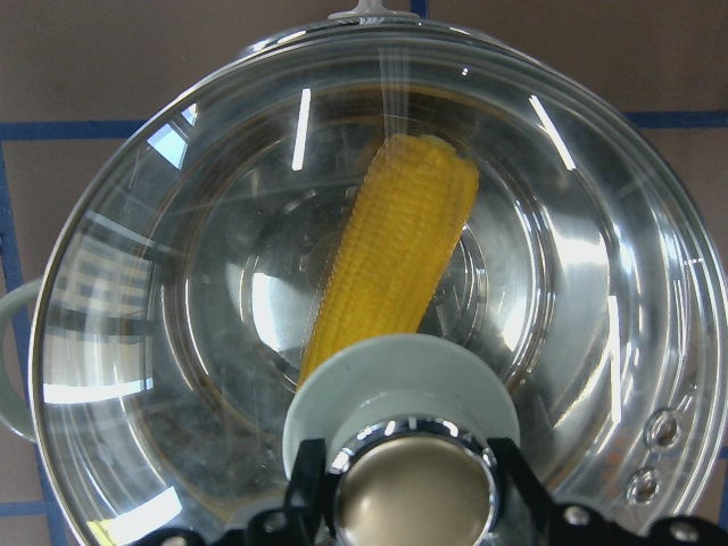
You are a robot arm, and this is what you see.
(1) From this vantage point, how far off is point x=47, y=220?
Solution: 30.0 centimetres.
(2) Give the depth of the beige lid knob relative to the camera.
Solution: 12.6 centimetres.
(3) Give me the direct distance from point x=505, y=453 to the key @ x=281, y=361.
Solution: Not visible.
